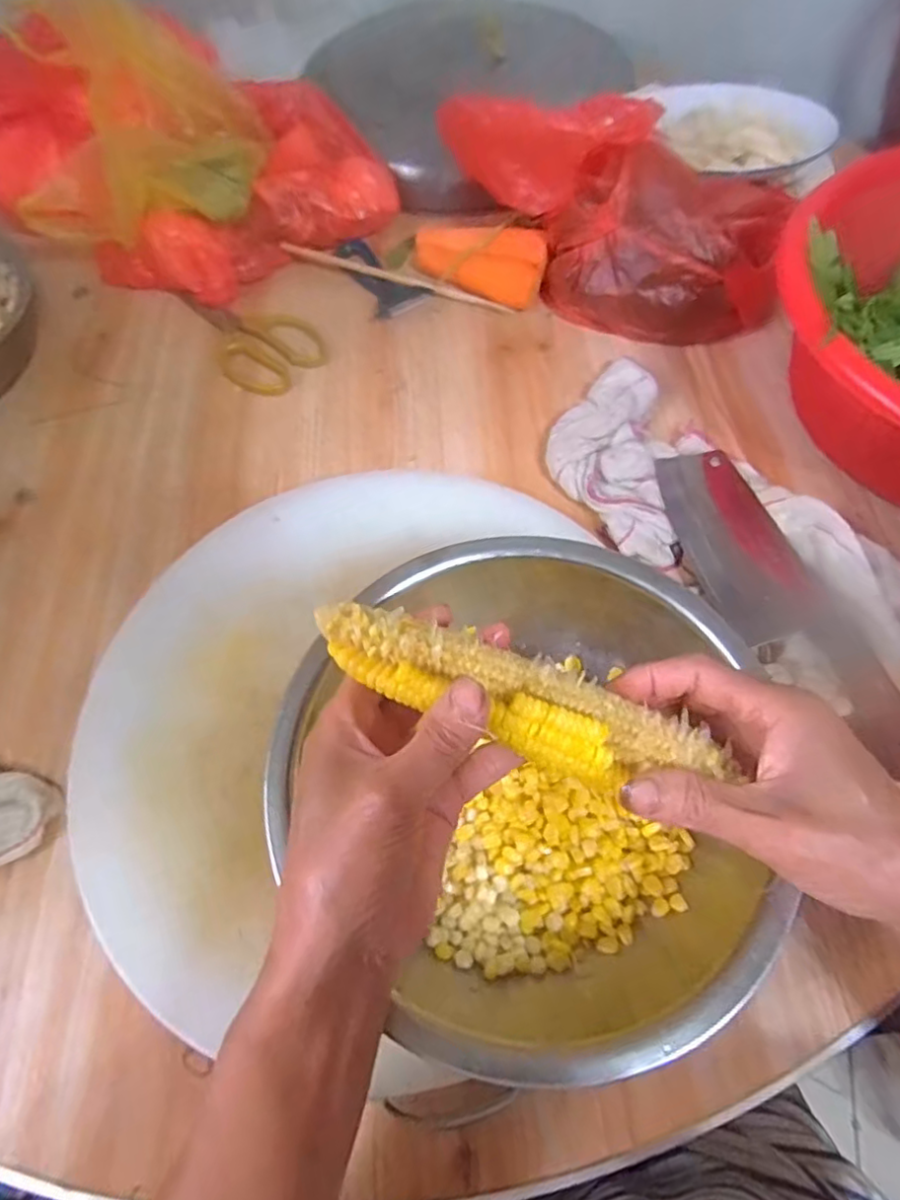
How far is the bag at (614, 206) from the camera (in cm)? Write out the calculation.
Edges: (442, 139), (794, 206)
True span ≈ 34.5 cm
Span in pixels = √((794 − 442)² + (206 − 139)²) = 358 px
Focal length ≈ 630 px
Depth = focal length × true span / span in pixels = 630 × 34.5 / 358 = 60.7 cm
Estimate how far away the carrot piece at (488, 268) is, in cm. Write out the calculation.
Edges: (414, 260), (547, 265)
True span ≈ 14.2 cm
Span in pixels = √((547 − 414)² + (265 − 260)²) = 133 px
Depth = focal length × true span / span in pixels = 630 × 14.2 / 133 = 67.3 cm
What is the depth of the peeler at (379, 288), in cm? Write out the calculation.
Edges: (354, 239), (400, 311)
True span ≈ 9.4 cm
Span in pixels = √((400 − 354)² + (311 − 239)²) = 85 px
Depth = focal length × true span / span in pixels = 630 × 9.4 / 85 = 69.7 cm
